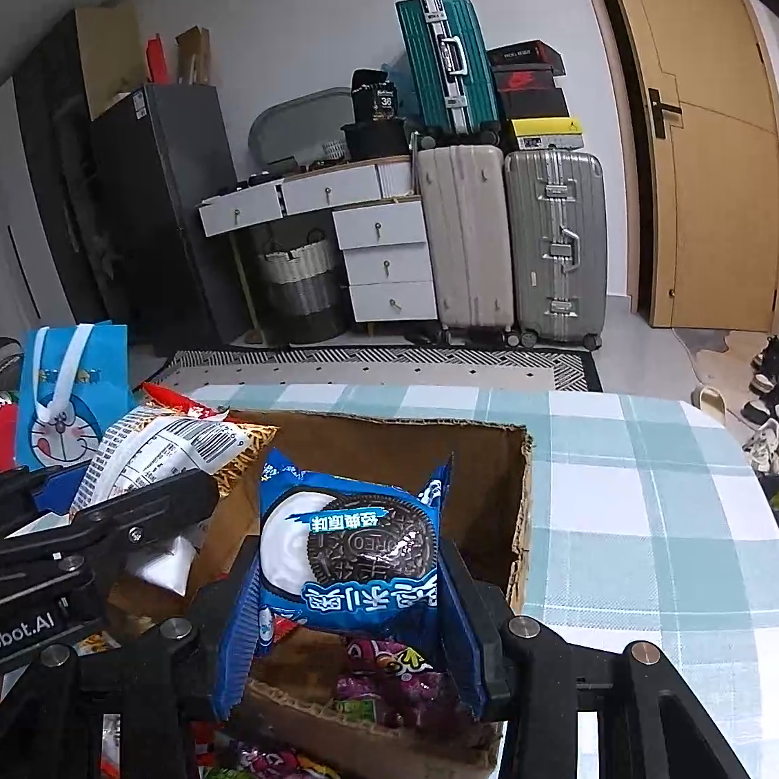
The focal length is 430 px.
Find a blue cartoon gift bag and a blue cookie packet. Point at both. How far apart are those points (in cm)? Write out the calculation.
Blue cartoon gift bag: pixel (73, 391), depth ≈ 48.7 cm
Blue cookie packet: pixel (349, 553), depth ≈ 9.8 cm
Difference in the image plane ≈ 38.8 cm
Depth difference = 48.7 − 9.8 = 38.9 cm
Straight-line distance = √(difference in the image plane² + depth difference²) = √(38.8² + 38.9²) = 54.9 cm
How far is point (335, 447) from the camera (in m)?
0.243
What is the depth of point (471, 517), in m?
0.231
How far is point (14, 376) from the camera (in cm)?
130.0
